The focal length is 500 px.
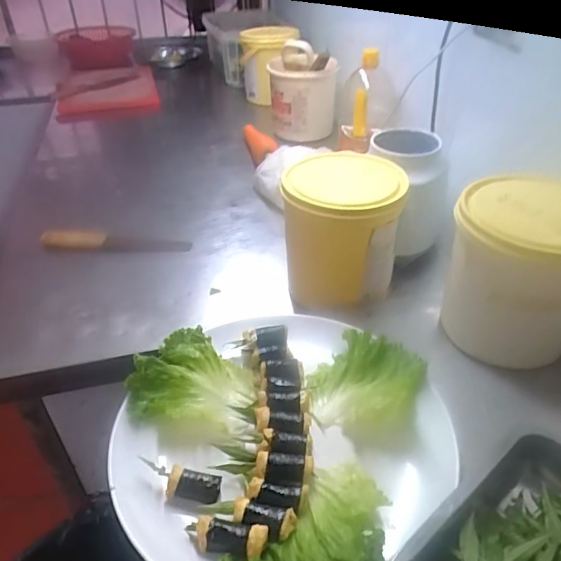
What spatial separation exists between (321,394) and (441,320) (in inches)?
8.77

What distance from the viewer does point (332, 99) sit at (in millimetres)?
1247

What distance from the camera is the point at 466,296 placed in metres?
0.614

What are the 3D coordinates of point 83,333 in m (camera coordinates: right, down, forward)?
(-0.289, 0.078, 0.731)

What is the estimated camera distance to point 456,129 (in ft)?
3.011

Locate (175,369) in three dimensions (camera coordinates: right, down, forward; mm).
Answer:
(-121, 102, 573)

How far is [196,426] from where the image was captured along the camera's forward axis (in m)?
0.529

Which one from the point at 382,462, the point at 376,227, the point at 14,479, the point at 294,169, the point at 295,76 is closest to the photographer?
the point at 382,462

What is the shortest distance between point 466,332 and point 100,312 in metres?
0.537

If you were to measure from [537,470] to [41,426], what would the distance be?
68.0cm

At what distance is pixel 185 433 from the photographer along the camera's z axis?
20.81 inches

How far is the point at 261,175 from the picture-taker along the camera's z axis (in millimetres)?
1031

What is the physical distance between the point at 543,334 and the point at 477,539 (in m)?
0.273

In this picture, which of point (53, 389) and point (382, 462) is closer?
point (382, 462)

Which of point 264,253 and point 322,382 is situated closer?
point 322,382

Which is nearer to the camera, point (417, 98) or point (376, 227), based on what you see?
point (376, 227)

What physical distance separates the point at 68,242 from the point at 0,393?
0.335 m

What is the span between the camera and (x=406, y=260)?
0.836 m

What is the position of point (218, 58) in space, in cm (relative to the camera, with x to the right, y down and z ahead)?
(-21.4, -76.2, 171.5)

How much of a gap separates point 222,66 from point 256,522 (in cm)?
169.0

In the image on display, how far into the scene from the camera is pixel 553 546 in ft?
1.281

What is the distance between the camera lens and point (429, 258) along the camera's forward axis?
866 mm

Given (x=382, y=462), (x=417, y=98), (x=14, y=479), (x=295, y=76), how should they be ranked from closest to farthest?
(x=382, y=462), (x=417, y=98), (x=295, y=76), (x=14, y=479)
